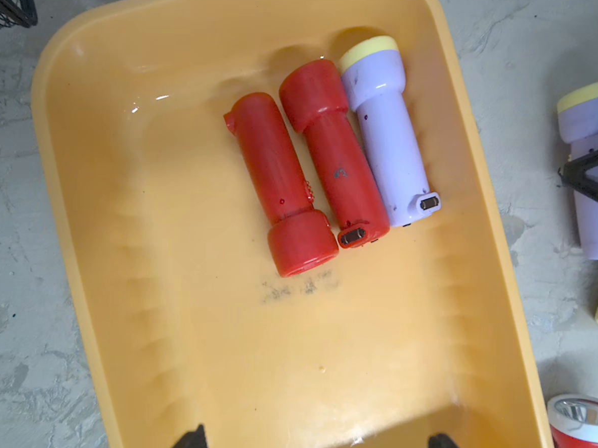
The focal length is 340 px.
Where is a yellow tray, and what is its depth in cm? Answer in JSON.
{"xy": [320, 368], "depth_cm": 26.3}
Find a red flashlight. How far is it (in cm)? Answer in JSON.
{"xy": [310, 93], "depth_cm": 22.8}
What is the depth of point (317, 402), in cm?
26.3
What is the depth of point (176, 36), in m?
0.21
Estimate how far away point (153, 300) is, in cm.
25.3
